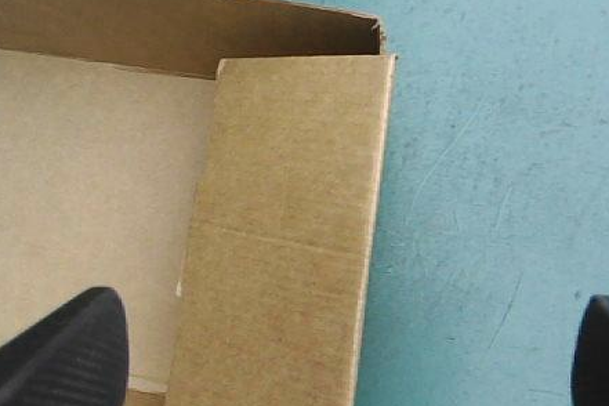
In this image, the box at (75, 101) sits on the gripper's left.
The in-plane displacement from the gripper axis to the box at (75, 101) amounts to 16 centimetres left and 4 centimetres down.
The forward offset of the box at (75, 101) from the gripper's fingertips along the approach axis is 29 centimetres.
